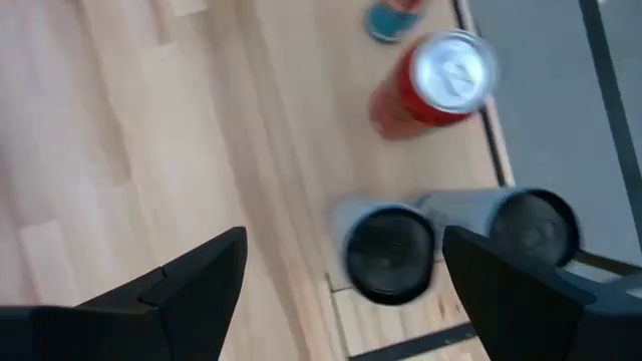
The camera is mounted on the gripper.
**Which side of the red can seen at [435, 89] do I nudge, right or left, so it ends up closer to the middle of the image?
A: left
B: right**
B

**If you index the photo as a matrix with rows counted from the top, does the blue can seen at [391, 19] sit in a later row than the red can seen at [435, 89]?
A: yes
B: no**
B

